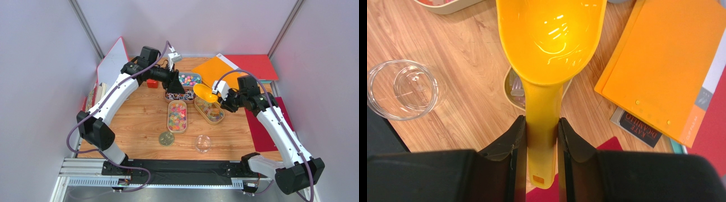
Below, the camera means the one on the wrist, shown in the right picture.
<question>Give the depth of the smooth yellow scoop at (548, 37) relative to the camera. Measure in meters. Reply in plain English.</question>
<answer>The estimated depth of the smooth yellow scoop at (548, 37) from the camera is 0.107 meters.</answer>
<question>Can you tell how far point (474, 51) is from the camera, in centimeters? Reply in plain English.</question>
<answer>The estimated depth of point (474, 51) from the camera is 30.8 centimeters.</answer>
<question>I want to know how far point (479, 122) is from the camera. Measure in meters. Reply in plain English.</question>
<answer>From where the picture was taken, point (479, 122) is about 0.328 meters away.</answer>
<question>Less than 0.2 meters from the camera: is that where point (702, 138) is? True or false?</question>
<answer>False.</answer>
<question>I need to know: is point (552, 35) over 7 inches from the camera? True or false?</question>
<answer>False.</answer>
